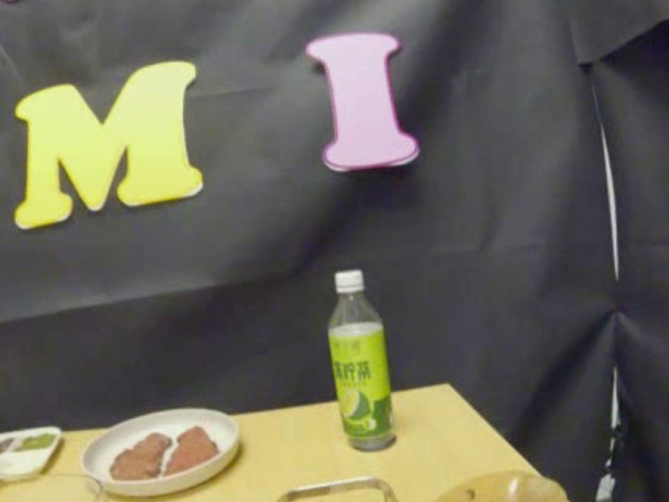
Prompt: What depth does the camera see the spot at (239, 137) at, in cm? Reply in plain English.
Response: From where the picture was taken, the spot at (239, 137) is about 85.2 centimetres away.

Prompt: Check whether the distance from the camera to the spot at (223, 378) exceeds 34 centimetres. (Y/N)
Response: Y

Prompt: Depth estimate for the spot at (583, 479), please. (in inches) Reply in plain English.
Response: The estimated depth of the spot at (583, 479) from the camera is 33.9 inches.

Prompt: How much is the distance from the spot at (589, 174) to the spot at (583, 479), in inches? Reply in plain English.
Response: The estimated distance from the spot at (583, 479) to the spot at (589, 174) is 28.7 inches.

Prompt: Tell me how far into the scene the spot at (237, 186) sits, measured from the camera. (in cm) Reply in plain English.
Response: Along the camera's viewing axis, the spot at (237, 186) is 84.1 centimetres out.

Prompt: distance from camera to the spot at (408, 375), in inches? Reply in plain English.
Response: Relative to the camera, the spot at (408, 375) sits at a depth of 32.4 inches.

